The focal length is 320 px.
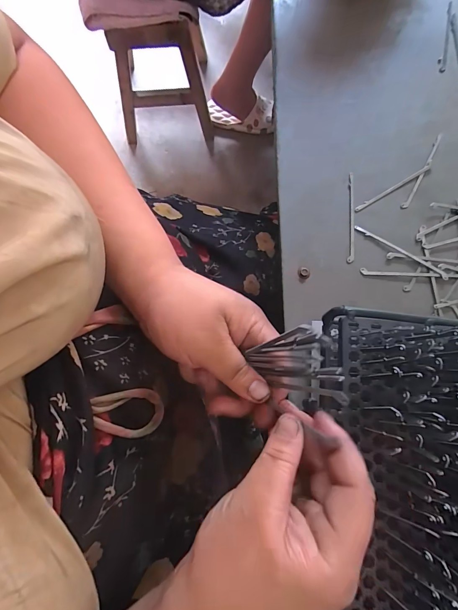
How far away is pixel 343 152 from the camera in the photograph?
0.384 metres

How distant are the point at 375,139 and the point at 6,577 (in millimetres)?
482

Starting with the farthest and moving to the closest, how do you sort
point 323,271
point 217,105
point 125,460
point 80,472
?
point 217,105
point 323,271
point 125,460
point 80,472

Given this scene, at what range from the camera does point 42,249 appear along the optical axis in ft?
0.419

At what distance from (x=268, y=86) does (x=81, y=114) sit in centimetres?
99.4

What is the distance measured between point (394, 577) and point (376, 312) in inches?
7.09

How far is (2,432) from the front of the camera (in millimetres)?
162

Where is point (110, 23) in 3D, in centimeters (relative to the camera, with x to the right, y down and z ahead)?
(-23.3, -55.5, 63.1)

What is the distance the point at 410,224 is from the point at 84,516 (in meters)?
0.406

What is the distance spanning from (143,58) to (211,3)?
459mm

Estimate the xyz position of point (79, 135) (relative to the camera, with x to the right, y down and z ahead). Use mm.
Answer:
(-109, -124, 234)

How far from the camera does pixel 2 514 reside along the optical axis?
0.473 feet

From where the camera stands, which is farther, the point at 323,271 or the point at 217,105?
the point at 217,105

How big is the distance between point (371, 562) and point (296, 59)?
531 mm

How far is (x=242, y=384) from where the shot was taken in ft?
0.703

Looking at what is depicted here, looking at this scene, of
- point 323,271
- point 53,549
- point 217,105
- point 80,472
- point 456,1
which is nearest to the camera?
point 53,549

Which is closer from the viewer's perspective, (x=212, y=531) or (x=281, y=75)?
(x=212, y=531)

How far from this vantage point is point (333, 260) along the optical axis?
35.8 cm

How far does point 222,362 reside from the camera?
0.687 feet

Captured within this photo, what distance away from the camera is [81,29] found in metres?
1.274

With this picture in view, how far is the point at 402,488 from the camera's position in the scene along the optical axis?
0.222 metres

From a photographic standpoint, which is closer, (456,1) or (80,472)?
(80,472)

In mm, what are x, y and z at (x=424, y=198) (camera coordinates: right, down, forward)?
(226, -124, 371)
